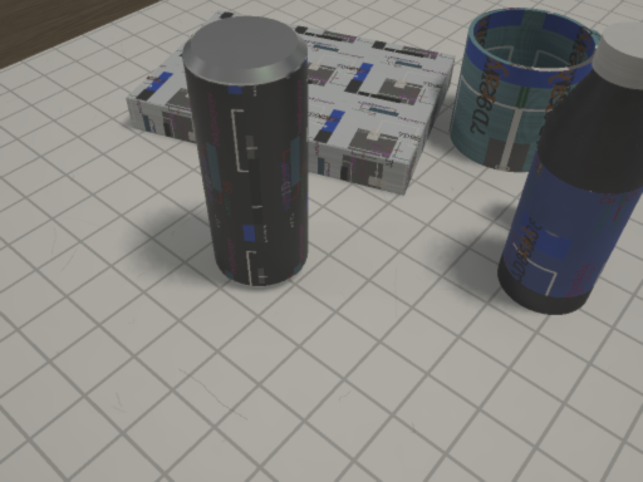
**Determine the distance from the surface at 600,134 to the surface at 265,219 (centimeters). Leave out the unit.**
15.3

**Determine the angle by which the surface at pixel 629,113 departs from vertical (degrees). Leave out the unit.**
23

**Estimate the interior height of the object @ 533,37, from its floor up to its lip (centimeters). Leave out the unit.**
7.3

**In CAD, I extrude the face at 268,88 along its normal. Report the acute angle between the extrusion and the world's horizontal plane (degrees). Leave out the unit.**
1

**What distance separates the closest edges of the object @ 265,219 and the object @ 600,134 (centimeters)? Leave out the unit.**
10.7

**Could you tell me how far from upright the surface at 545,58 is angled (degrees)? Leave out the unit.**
0

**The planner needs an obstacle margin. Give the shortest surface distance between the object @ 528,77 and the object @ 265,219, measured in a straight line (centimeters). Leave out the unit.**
13.6

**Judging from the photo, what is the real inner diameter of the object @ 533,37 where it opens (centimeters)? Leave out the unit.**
7.4

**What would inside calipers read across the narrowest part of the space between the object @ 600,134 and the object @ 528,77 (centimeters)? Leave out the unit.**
6.8

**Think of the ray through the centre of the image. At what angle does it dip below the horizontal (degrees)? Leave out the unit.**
46

